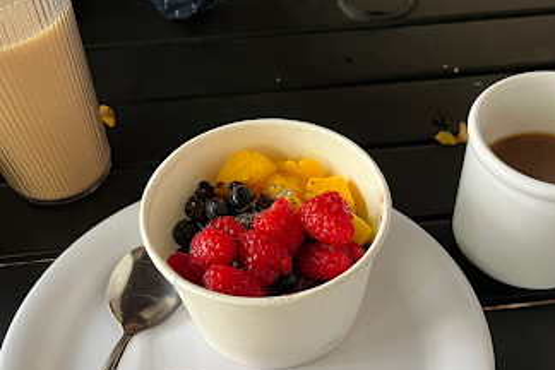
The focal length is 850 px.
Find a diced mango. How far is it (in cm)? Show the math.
Pixel: (244, 172)
Endpoints: (214, 189), (271, 161)
Apparent size = √((271 - 214)² + (189 - 161)²) = 64 px
Actual size ≈ 3.2 cm
Depth = focal length · actual size / apparent size = 850 · 3.2 / 64 = 42.5 cm
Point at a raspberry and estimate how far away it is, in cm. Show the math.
Pixel: (232, 281)
Endpoints: (204, 274), (266, 293)
Apparent size = √((266 - 204)² + (293 - 274)²) = 65 px
Actual size ≈ 2.9 cm
Depth = focal length · actual size / apparent size = 850 · 2.9 / 65 = 37.9 cm
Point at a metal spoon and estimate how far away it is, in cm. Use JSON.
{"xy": [136, 317], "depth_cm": 42.9}
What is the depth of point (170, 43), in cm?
60.3
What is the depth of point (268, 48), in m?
0.605
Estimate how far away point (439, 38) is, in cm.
61.3
